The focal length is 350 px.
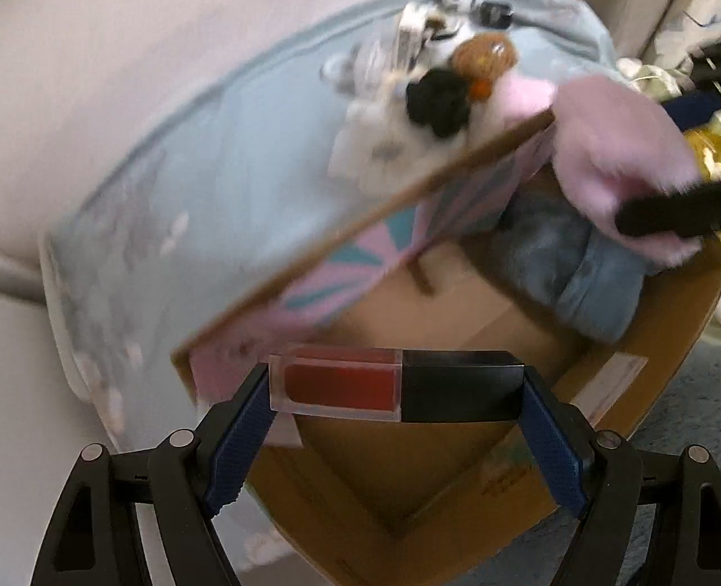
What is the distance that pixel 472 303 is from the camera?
21.7 cm

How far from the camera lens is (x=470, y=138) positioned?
23.8 cm

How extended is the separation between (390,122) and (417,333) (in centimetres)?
17.0

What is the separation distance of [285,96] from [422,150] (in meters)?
0.153

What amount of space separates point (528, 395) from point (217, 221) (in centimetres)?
25.5

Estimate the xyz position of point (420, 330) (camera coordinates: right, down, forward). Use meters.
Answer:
(0.038, 0.024, 0.217)

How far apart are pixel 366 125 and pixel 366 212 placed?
85mm

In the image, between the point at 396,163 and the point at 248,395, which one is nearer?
the point at 248,395

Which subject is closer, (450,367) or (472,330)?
(450,367)

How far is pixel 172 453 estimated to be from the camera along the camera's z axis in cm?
6.9

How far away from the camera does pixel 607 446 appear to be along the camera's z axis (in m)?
0.062

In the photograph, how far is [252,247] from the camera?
0.815ft

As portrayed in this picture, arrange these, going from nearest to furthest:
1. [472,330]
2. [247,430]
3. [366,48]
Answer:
[247,430] < [472,330] < [366,48]

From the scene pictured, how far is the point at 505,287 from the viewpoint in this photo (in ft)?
0.712

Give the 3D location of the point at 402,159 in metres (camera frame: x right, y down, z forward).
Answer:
(0.030, -0.100, 0.245)

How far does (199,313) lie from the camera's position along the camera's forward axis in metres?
0.241

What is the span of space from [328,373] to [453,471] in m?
0.145

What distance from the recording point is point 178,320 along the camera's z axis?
244 millimetres

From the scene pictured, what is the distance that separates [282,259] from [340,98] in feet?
0.526

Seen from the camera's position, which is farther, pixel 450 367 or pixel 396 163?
pixel 396 163

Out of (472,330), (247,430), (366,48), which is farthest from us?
(366,48)

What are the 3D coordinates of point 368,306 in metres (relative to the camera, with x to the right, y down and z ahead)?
(0.005, 0.009, 0.224)

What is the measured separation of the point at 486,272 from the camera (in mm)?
221
